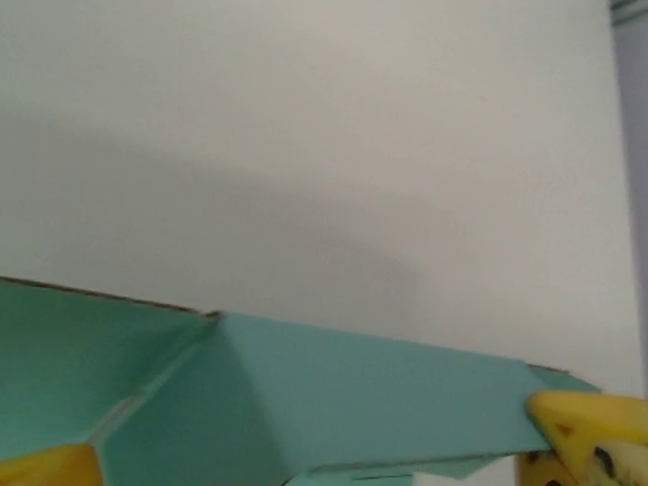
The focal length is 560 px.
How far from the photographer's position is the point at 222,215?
0.239 metres

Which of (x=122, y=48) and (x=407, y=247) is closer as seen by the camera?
(x=122, y=48)

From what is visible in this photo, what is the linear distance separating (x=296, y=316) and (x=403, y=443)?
0.137 metres

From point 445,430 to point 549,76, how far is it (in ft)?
1.451

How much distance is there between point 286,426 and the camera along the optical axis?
108 mm

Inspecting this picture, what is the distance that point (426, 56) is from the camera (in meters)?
0.364

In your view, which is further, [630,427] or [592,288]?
[592,288]

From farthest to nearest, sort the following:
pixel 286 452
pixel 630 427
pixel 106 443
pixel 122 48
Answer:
pixel 122 48, pixel 630 427, pixel 106 443, pixel 286 452

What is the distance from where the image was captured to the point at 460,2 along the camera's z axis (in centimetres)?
40.5

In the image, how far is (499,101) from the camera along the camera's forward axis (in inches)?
16.81

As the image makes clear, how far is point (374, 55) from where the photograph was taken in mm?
326

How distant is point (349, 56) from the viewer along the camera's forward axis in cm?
31.1

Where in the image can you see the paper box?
(310,406)

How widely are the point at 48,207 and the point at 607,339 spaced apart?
1.637 ft

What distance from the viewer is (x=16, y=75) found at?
0.189 m

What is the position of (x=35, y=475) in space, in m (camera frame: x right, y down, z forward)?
(-0.042, 0.034, 0.081)

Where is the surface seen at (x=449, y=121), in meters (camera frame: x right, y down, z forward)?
(0.083, -0.081, 0.374)
